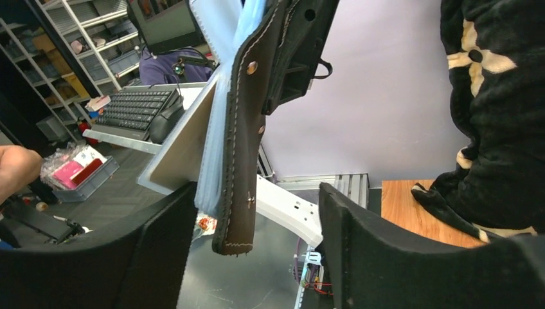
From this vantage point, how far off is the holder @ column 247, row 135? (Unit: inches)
4.8
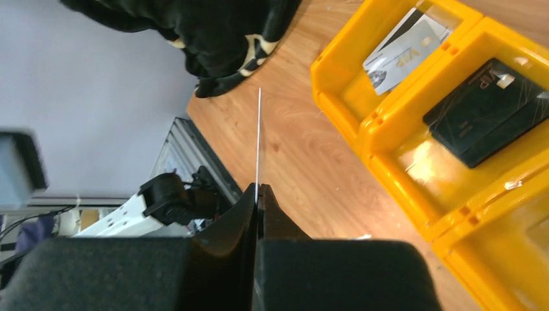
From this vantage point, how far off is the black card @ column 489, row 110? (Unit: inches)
10.6
